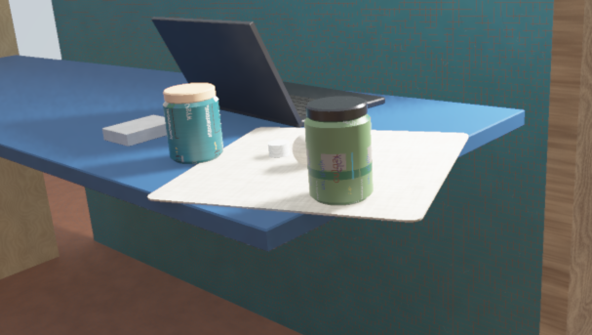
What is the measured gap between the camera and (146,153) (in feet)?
3.50

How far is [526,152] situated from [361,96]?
0.36 meters

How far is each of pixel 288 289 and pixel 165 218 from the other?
598mm

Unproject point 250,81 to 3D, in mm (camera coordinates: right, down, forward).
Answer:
(-78, -146, 1161)

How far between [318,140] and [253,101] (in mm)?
457

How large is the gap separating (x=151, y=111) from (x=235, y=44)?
1.057 feet

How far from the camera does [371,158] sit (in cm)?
78.9

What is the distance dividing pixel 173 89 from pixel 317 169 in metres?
0.31

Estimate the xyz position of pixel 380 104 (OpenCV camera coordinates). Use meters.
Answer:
(0.156, -0.117, 1.259)

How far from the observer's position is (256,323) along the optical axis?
2.10 m

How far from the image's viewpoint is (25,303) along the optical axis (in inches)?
91.74

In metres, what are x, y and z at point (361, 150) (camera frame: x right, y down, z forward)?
(0.073, -0.019, 0.769)

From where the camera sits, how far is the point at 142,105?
1.42 m

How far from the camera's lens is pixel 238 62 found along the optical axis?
3.752ft

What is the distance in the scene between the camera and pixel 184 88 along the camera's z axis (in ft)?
3.24

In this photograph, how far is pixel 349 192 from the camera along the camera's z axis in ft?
2.55

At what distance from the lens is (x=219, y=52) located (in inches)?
45.95
